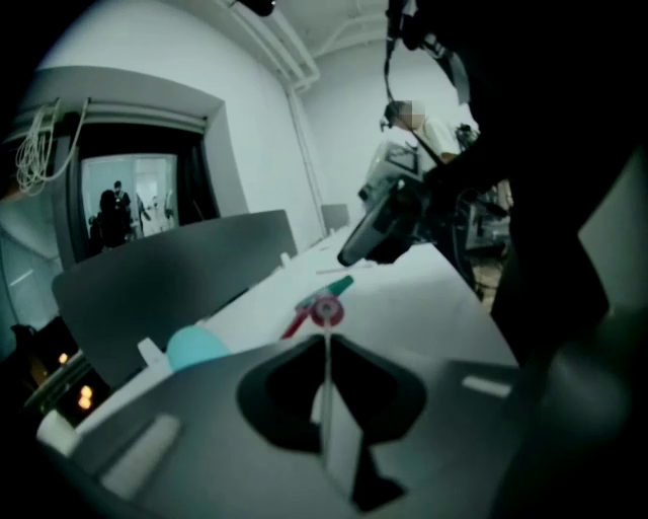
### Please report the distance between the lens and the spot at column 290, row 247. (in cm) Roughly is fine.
69 centimetres

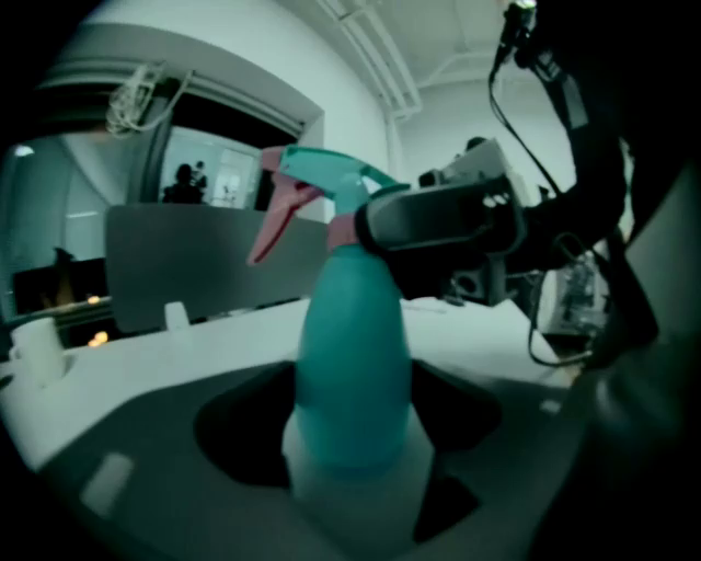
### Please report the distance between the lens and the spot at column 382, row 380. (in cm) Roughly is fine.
6 centimetres

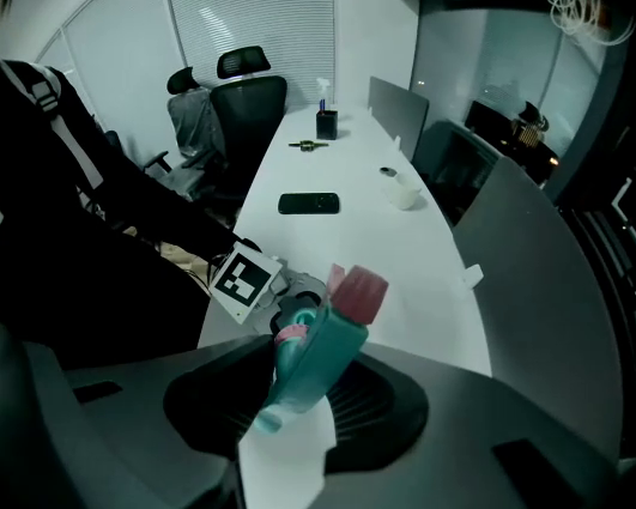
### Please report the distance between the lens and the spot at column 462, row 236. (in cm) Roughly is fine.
38 centimetres

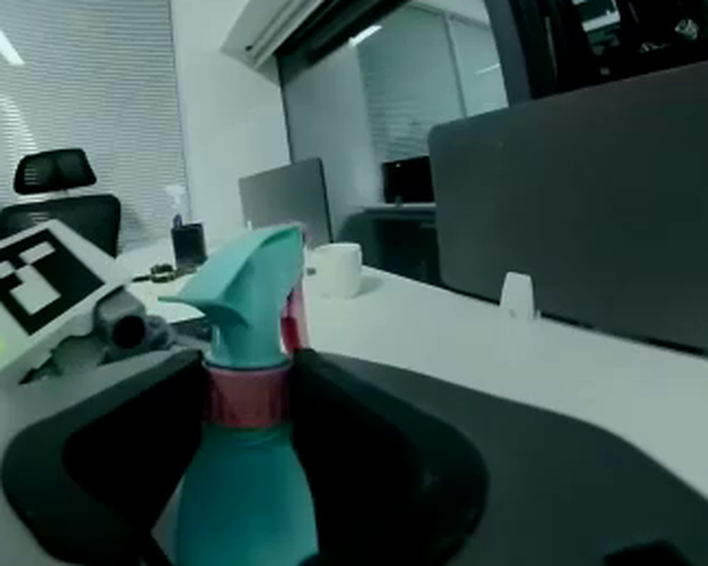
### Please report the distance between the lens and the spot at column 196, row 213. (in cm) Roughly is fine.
155 centimetres

